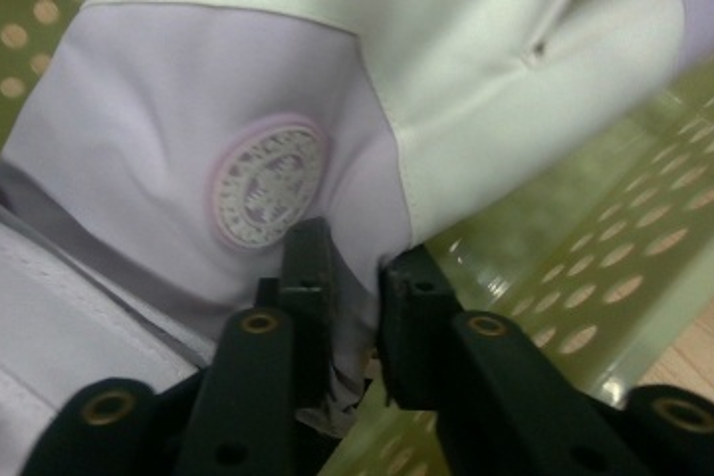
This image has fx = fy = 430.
How long is it, the round embossed badge located at <272, 167>? A rough figure will do. Reply in plain English.
Tip to tip, the round embossed badge located at <272, 167> measures about 3 cm.
open gripper how much for the round embossed badge located at <272, 167>? A rough figure will do. Reply in plain English.
The width of the round embossed badge located at <272, 167> is 2 cm.
